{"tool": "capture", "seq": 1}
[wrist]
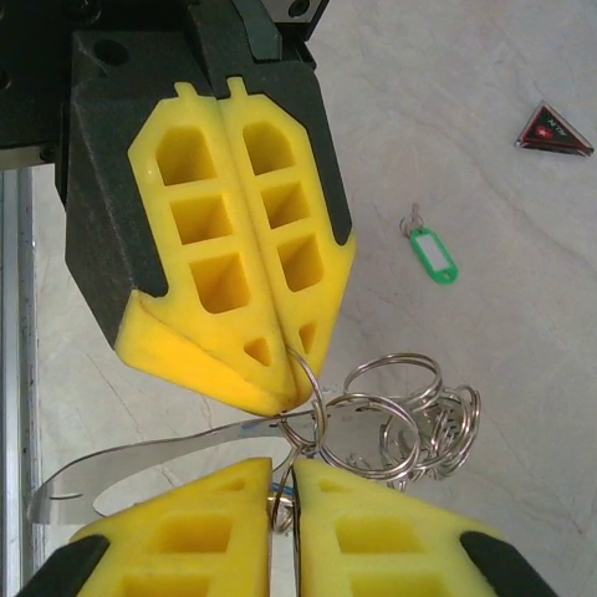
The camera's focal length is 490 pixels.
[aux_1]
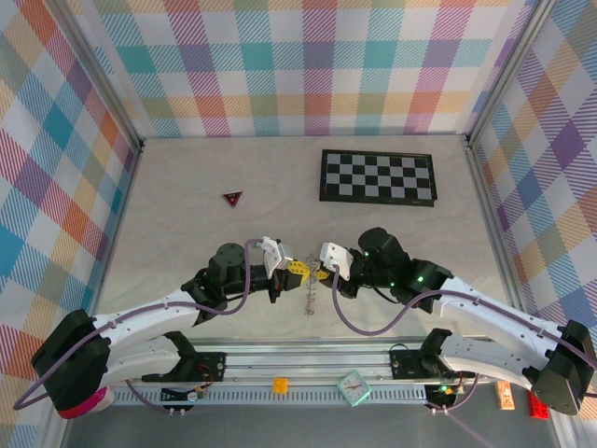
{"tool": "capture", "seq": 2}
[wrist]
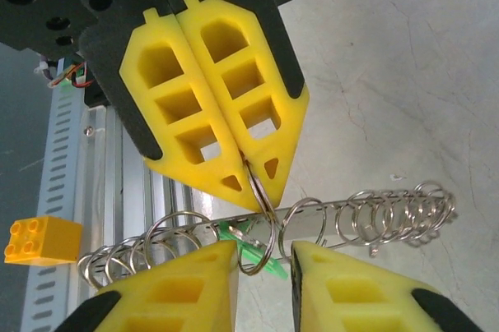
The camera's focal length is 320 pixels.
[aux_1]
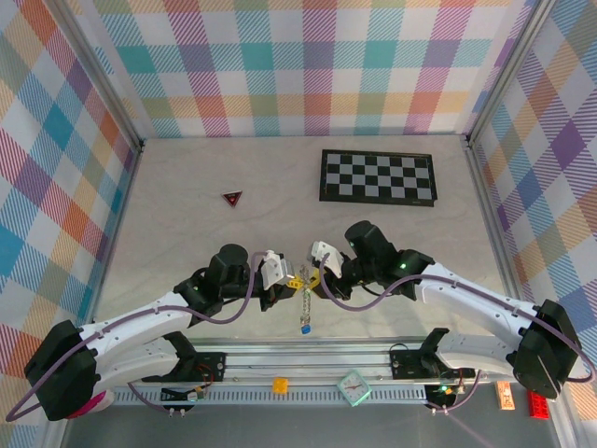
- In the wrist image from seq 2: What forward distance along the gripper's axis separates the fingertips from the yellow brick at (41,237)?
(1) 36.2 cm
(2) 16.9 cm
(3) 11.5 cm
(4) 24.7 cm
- (3) 11.5 cm
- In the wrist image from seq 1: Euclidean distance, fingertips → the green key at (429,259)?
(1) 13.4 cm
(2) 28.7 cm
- (2) 28.7 cm
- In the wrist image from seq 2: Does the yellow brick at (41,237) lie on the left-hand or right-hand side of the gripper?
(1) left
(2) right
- (1) left
